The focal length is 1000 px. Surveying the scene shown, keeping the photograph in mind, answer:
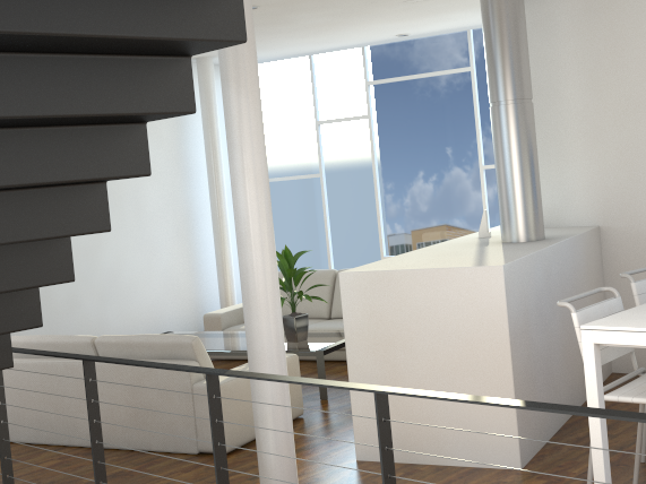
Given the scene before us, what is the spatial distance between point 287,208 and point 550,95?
13.6ft

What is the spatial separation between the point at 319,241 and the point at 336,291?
2108 mm

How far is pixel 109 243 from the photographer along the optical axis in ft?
25.8

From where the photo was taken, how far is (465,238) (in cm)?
576

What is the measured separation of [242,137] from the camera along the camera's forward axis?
3785 mm

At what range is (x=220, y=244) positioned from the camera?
346 inches

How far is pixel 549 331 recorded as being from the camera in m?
4.67

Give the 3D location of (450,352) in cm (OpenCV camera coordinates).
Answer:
(54, 46, 425)

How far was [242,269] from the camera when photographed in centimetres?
385

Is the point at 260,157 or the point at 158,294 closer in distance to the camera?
the point at 260,157

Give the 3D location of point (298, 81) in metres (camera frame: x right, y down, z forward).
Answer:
(-0.24, -1.52, 9.45)

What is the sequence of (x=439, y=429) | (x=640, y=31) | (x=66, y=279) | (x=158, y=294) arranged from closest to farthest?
(x=66, y=279)
(x=439, y=429)
(x=640, y=31)
(x=158, y=294)

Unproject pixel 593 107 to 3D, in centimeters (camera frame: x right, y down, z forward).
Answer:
(153, -76, 568)

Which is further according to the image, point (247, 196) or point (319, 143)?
point (319, 143)

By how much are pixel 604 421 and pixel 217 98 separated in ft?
21.9

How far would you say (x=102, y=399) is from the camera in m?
5.08

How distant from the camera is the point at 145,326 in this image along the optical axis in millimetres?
8203

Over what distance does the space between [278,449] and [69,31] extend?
2.06 meters

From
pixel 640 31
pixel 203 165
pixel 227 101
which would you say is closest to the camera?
pixel 227 101

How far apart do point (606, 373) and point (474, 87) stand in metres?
3.63

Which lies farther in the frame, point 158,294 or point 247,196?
point 158,294

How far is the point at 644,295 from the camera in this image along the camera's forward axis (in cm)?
410

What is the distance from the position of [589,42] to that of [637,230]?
3.56 ft
